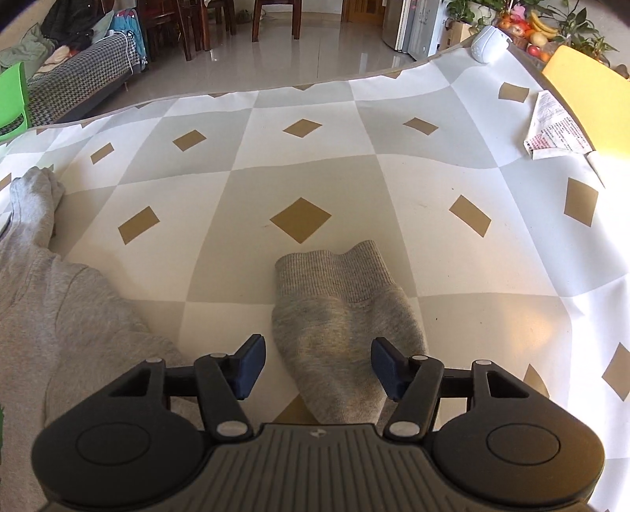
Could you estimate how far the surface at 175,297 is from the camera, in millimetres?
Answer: 205 millimetres.
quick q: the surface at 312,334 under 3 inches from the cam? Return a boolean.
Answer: False
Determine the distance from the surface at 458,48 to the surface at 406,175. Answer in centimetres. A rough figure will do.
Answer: 36 centimetres.
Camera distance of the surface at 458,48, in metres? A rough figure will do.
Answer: 0.37 metres.
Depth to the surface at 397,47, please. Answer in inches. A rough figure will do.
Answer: 70 inches.
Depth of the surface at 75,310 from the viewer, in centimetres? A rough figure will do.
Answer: 17 centimetres.
